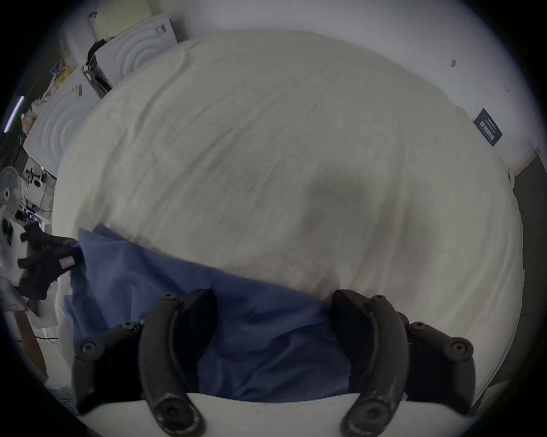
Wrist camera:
Input: Pixel (144, 144) is how far from the camera?
Output: Around 144 millimeters.
Input: Pixel (252, 330) is how far from the camera?
Output: Around 86 millimeters.
Input: Pixel (394, 109) is how far from the camera?
Output: Around 150 millimeters.
